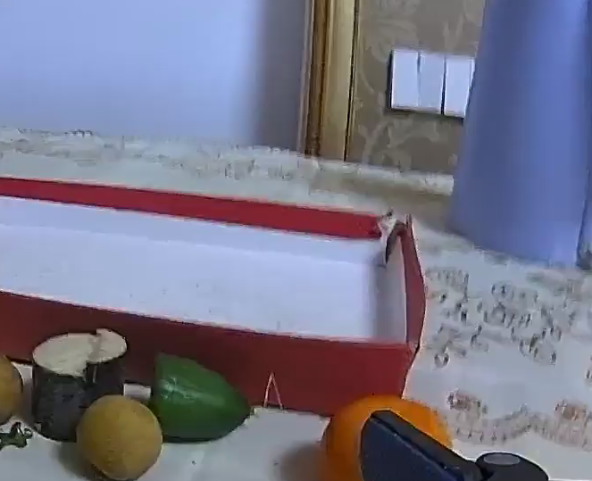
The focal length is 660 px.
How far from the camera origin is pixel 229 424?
0.235 meters

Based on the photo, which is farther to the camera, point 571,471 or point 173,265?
point 173,265

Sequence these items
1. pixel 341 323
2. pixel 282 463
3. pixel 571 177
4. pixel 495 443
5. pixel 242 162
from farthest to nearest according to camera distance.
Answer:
pixel 242 162, pixel 571 177, pixel 341 323, pixel 495 443, pixel 282 463

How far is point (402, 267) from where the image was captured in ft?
1.252

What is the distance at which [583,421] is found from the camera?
274mm

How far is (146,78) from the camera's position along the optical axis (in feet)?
3.576

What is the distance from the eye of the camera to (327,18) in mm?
984

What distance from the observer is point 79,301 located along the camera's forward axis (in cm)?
33.8

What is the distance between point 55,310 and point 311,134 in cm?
81.2

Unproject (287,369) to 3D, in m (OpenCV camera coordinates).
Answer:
(-0.002, 0.049, 0.253)

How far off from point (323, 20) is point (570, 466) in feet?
2.817

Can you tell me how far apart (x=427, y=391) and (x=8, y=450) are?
17.9 cm

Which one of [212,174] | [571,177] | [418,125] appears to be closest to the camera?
[571,177]

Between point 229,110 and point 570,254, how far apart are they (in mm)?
740

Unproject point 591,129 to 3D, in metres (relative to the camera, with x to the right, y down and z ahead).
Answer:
(0.231, -0.083, 0.474)

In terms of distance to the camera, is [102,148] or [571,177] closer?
[571,177]

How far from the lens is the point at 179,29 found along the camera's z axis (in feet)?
3.519

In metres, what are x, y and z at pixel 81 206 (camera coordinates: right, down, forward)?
(-0.146, -0.024, 0.440)

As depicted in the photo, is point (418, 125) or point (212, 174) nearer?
point (212, 174)

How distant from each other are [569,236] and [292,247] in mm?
226

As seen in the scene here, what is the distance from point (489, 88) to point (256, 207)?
223 millimetres

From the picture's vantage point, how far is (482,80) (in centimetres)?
52.4

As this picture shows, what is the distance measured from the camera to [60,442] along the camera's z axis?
0.725 ft
